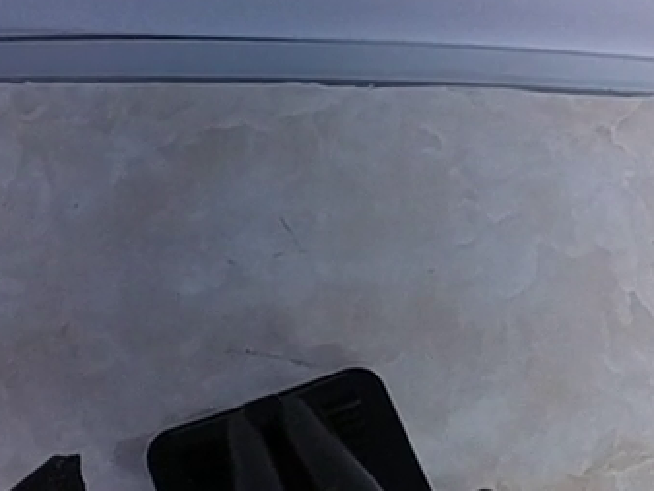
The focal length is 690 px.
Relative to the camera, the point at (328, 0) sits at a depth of 25.4 cm.
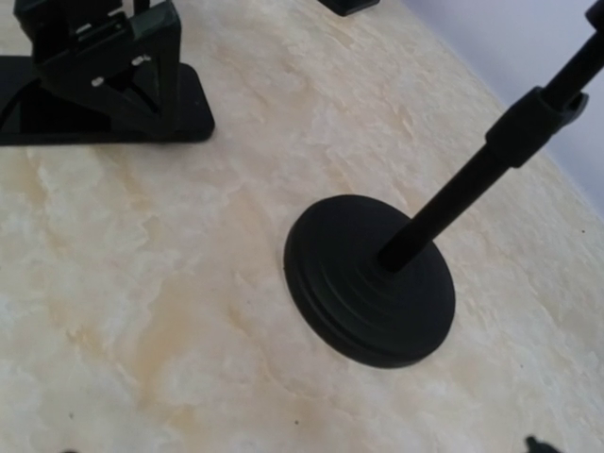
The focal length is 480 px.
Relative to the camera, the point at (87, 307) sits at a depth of 20.6 cm.
